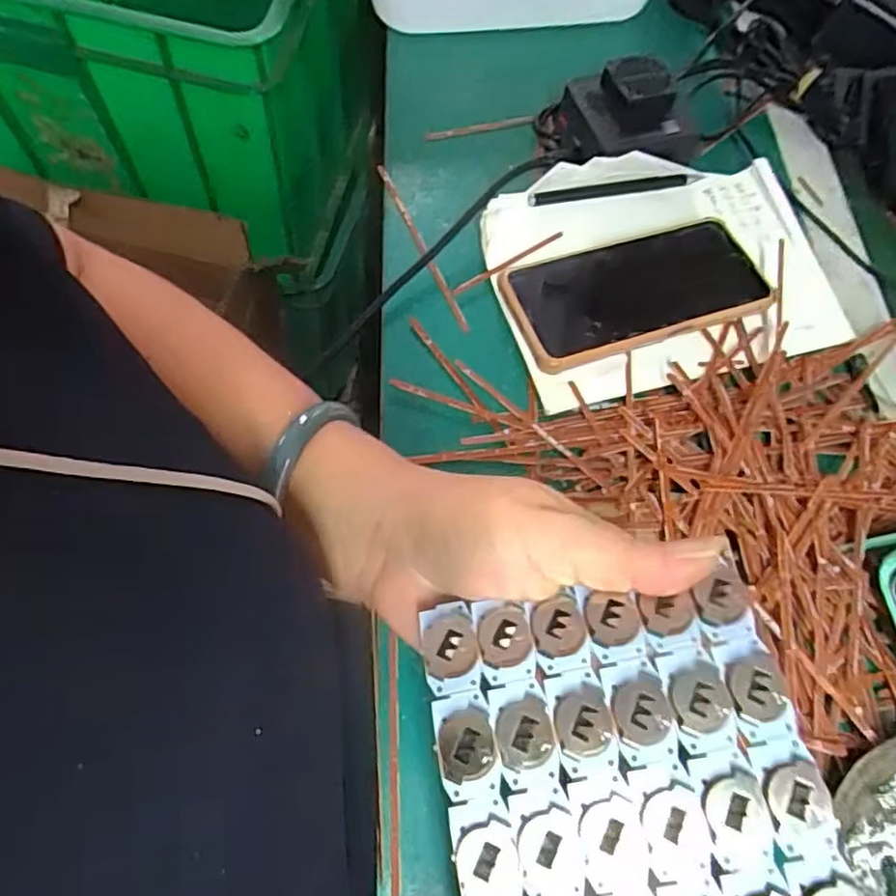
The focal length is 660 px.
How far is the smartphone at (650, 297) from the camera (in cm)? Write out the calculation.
Edge pixels: (516, 325), (747, 255)
True size across the line of sight ≈ 15.0 cm
Size in pixels = √((747 − 516)² + (325 − 255)²) = 241 px
Depth = focal length × true size ÷ size in pixels = 660 × 15.0 ÷ 241 = 41.1 cm
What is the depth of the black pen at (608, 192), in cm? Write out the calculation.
Edge pixels: (530, 200), (688, 179)
True size across the line of sight ≈ 10.9 cm
Size in pixels = √((688 − 530)² + (200 − 179)²) = 159 px
Depth = focal length × true size ÷ size in pixels = 660 × 10.9 ÷ 159 = 45.2 cm
